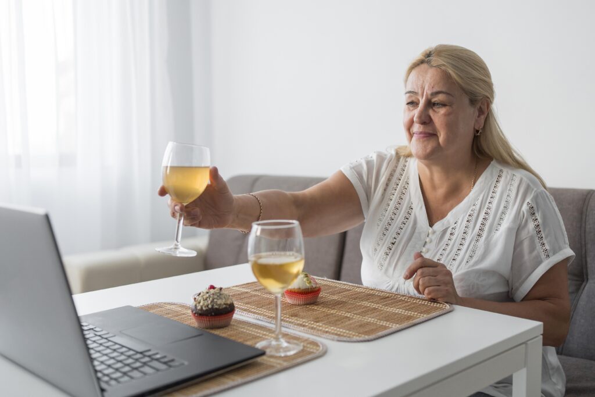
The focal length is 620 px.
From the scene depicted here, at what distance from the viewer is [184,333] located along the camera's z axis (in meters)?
1.03

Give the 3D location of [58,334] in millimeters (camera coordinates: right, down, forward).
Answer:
(-310, 176, 796)

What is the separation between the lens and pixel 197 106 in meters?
3.62

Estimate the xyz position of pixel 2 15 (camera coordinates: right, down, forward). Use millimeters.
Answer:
(-1333, -827, 2781)

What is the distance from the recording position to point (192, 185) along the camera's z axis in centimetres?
122

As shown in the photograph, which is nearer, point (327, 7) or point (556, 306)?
point (556, 306)

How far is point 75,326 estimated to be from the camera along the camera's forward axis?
0.76 m

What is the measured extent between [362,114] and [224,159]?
1081mm

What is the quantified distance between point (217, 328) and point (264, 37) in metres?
2.46

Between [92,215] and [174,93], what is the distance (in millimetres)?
839

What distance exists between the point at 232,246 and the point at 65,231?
871mm

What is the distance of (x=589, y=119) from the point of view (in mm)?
2119

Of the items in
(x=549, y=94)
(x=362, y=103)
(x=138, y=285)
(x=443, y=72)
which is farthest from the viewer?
(x=362, y=103)

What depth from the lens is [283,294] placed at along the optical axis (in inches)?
50.6

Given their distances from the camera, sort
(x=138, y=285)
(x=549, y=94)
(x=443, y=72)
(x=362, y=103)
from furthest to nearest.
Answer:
(x=362, y=103)
(x=549, y=94)
(x=443, y=72)
(x=138, y=285)

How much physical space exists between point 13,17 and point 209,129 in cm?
123

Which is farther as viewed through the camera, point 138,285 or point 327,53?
point 327,53

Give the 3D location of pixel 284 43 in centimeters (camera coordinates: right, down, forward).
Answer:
(-7, -80, 319)

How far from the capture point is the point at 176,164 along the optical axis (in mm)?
1199

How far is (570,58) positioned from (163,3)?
2181mm

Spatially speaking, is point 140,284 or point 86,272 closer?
point 140,284

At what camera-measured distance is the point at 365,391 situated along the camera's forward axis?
83 cm

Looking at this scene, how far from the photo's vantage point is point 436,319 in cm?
117
